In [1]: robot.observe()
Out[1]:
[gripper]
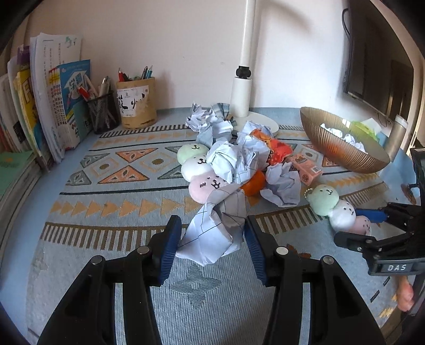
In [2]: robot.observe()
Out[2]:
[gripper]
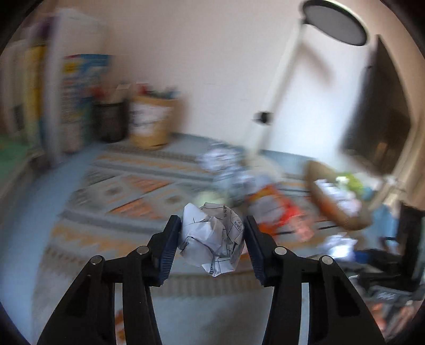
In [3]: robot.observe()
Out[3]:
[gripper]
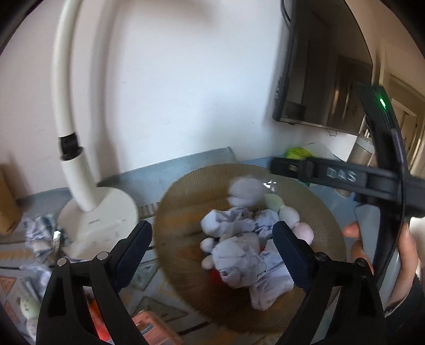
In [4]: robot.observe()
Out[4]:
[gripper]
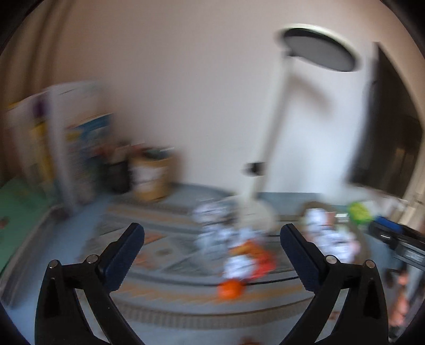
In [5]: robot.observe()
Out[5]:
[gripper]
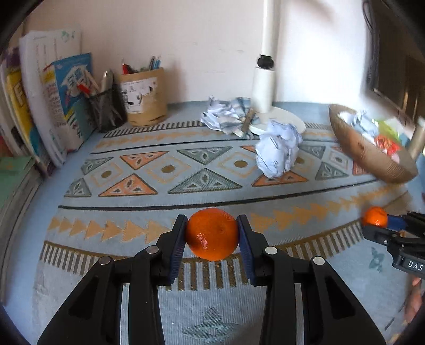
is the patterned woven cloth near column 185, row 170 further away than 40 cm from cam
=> No
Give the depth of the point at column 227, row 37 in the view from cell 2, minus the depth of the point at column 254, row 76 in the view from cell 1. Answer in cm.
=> -10.3 cm
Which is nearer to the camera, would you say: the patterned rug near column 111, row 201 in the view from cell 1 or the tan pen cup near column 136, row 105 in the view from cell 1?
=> The patterned rug
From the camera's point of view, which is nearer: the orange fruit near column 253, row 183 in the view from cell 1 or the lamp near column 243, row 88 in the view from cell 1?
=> The orange fruit
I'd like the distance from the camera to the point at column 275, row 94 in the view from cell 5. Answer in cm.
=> ~37.5 cm
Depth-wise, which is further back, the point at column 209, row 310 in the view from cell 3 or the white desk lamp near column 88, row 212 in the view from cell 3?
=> The white desk lamp near column 88, row 212 in the view from cell 3
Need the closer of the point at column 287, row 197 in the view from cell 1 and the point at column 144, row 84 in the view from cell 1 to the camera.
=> The point at column 287, row 197 in the view from cell 1
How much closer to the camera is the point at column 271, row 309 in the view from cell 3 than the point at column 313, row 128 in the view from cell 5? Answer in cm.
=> 19.3 cm
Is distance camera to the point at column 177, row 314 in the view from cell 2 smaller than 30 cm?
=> Yes
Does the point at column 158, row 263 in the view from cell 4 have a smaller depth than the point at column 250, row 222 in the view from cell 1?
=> No
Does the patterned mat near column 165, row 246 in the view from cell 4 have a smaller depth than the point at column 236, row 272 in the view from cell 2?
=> No
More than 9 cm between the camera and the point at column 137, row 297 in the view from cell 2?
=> No
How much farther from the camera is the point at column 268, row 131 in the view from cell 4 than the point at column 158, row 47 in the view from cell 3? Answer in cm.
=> 14.7 cm
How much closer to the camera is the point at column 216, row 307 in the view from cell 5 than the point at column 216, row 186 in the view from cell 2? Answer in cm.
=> 21.1 cm
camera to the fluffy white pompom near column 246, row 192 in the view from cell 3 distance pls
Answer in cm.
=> ~25.2 cm
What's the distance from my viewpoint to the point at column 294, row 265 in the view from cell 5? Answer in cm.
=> ~6.3 cm
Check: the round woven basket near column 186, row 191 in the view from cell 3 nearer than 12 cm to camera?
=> No
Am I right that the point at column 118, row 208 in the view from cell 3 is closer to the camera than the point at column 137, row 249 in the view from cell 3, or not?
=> No
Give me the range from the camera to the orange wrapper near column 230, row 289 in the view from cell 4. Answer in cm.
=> ~21.7 cm
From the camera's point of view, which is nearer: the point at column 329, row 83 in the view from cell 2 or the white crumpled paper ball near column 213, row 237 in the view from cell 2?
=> The white crumpled paper ball near column 213, row 237 in the view from cell 2
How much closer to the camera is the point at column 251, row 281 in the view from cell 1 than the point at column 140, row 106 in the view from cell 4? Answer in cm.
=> 25.6 cm
